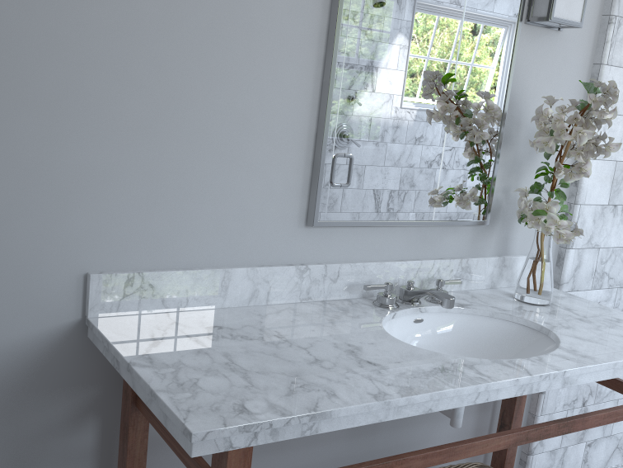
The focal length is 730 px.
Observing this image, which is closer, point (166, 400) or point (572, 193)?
point (166, 400)

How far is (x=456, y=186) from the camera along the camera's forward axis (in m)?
2.30

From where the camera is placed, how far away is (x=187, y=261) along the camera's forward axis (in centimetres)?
188

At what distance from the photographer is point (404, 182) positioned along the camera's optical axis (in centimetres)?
218

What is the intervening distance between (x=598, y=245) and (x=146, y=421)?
411cm

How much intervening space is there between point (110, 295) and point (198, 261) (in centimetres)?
25

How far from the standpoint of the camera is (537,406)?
278 centimetres

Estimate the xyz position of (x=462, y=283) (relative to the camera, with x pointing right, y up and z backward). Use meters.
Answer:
(0.50, -0.16, -2.43)

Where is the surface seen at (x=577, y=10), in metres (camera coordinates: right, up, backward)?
(0.83, 0.70, -2.33)

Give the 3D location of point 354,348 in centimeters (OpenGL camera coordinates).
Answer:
(10, -27, -176)

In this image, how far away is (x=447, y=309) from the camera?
2.23 metres

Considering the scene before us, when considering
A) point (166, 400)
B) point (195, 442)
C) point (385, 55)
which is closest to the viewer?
point (195, 442)

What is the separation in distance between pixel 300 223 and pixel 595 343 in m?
0.87

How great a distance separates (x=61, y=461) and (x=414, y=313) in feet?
3.46

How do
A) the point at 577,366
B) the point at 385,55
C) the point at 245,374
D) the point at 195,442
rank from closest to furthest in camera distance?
the point at 195,442 < the point at 245,374 < the point at 577,366 < the point at 385,55

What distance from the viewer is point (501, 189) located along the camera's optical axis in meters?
2.46

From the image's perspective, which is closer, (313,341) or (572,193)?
(313,341)

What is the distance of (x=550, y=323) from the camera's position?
218cm

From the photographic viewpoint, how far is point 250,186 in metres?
1.93

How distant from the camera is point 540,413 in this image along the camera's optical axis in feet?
9.14

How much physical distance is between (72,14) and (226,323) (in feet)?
2.65

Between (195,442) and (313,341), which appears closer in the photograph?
(195,442)

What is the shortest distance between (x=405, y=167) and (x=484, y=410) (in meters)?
1.03
